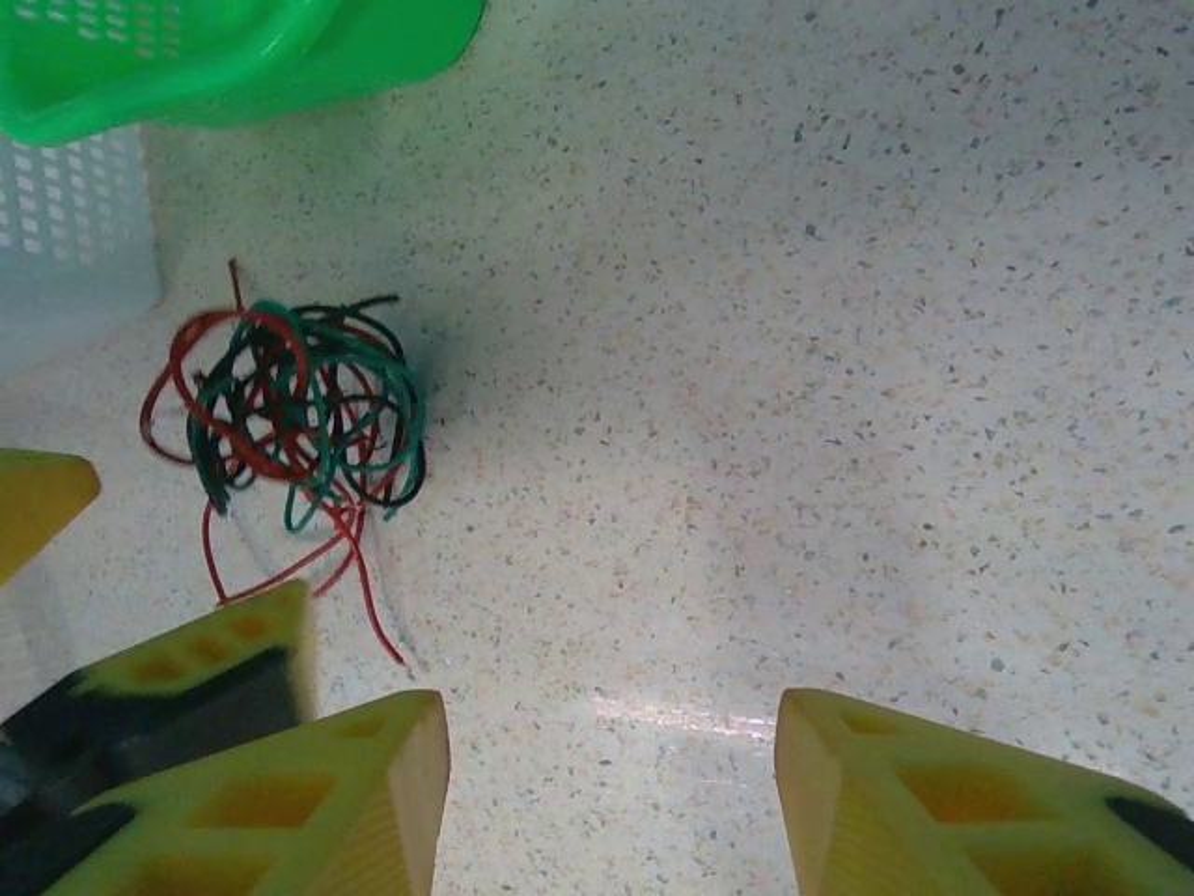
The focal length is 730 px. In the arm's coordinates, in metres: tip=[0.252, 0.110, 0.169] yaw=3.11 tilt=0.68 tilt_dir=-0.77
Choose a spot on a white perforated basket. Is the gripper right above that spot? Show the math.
White perforated basket: at (77, 224)
Where the gripper would land: (870, 554)
Error right in the picture ~ -0.391 m
Error up in the picture ~ 0.153 m
Picture right, in the arm's axes = (cos(yaw), sin(yaw)) = (cos(3.11), sin(3.11)) = (-1.000, 0.032)
Picture up, in the arm's axes = (-sin(yaw), cos(yaw)) = (-0.032, -1.000)
Move = error right * picture right + error up * picture up = -0.391 * (-1.000, 0.032) + 0.153 * (-0.032, -1.000) = (0.386, -0.166) m
Goal = tip + move = (0.252, 0.110) + (0.386, -0.166) = (0.638, -0.056) m
Length of the move = sqrt(0.386**2 + (-0.166)**2) = 0.420 m
Lined up (within 0.02 m)? 0.420 >= 0.02, so no
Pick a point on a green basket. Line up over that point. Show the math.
Green basket: at (88, 66)
Where the gripper would land: (870, 554)
Error right in the picture ~ -0.349 m
Error up in the picture ~ 0.220 m
Picture right, in the arm's axes = (cos(yaw), sin(yaw)) = (cos(3.11), sin(3.11)) = (-1.000, 0.032)
Picture up, in the arm's axes = (-sin(yaw), cos(yaw)) = (-0.032, -1.000)
Move = error right * picture right + error up * picture up = -0.349 * (-1.000, 0.032) + 0.220 * (-0.032, -1.000) = (0.342, -0.231) m
Goal = tip + move = (0.252, 0.110) + (0.342, -0.231) = (0.594, -0.121) m
Length of the move = sqrt(0.342**2 + (-0.231)**2) = 0.413 m
Lined up already (within 0.02 m)? 0.413 >= 0.02, so no
